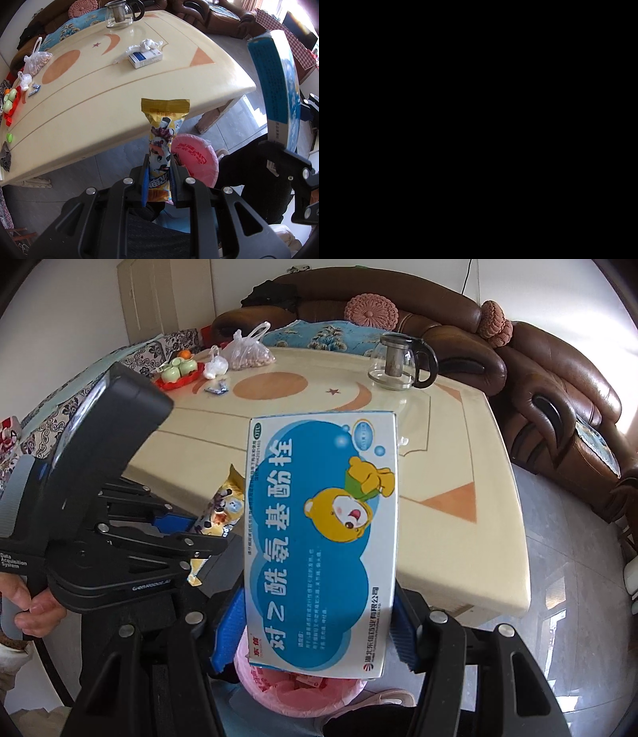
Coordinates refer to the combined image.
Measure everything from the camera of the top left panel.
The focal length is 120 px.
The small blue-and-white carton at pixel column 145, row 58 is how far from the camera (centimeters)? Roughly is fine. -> about 28cm
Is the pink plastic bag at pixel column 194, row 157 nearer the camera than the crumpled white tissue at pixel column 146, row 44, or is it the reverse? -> the crumpled white tissue
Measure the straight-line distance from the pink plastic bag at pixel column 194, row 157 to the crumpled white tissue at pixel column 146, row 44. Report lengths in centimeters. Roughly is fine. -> about 49cm
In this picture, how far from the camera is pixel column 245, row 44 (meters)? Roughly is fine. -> about 1.27m
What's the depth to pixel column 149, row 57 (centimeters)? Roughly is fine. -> about 28cm
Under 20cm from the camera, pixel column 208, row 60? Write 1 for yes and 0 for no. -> 0
